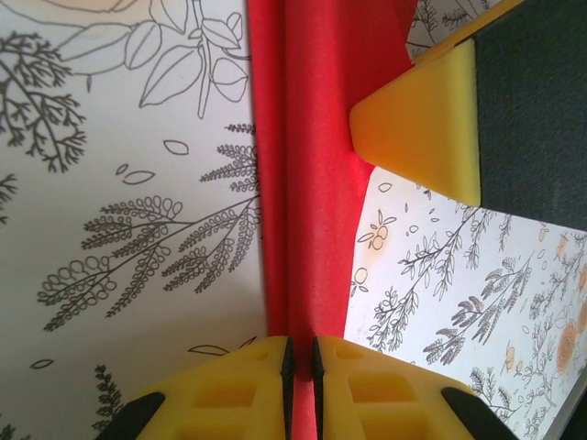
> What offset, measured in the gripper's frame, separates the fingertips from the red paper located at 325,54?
Right 0.005m; up 0.070m; forward 0.032m
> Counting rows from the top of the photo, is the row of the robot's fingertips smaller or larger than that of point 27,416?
Smaller
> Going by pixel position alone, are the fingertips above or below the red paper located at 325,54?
Below
